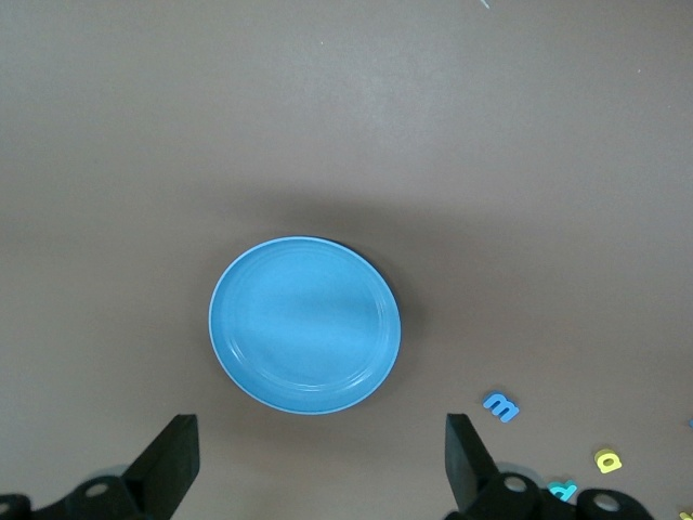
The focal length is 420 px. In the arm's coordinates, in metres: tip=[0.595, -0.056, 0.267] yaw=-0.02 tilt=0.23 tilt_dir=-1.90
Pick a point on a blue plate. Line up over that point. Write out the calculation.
Blue plate: pixel (304, 316)
Going straight down, the gripper lands at: (358, 243)
Offset right in the image ≈ -0.056 m
Offset up in the image ≈ -0.078 m
Image right, in the arm's axes = (cos(yaw), sin(yaw)) = (cos(-0.02), sin(-0.02)) = (1.000, -0.020)
Image up, in the arm's axes = (-sin(yaw), cos(yaw)) = (0.020, 1.000)
Move = offset right · image right + offset up · image up = -0.056 · (1.000, -0.020) + (-0.078) · (0.020, 1.000) = (-0.058, -0.077) m
Goal = tip + move = (0.595, -0.056) + (-0.058, -0.077) = (0.537, -0.133) m
Length of the move = √((-0.058)² + (-0.077)²) = 0.096 m
Lined up before moving (within 0.02 m)? 0.096 ≥ 0.02, so no
